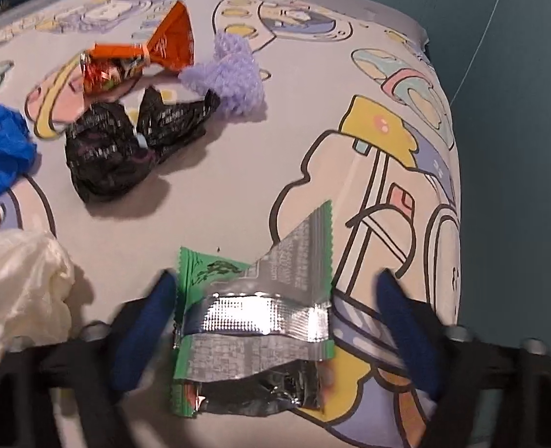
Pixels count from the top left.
How far off is pixel (x=362, y=350) from whoever took this picture? Answer in m. Leave out the unit. -> 0.128
how far apart the smaller black bag near (x=122, y=153) and pixel (x=35, y=269)
Answer in m. Leave out the unit. -> 0.077
How long would a straight line from pixel (x=140, y=120) to the torn green-and-silver foil snack wrapper near (x=254, y=329) be? Answer in m. Leave out the unit. -> 0.153
Which of the smaller black bag near (x=122, y=153) and the torn green-and-silver foil snack wrapper near (x=254, y=329) is at the front, depth-wise? -> torn green-and-silver foil snack wrapper
What's the depth to pixel (x=59, y=57)? Answer in m. Leave out the unit. -> 0.292
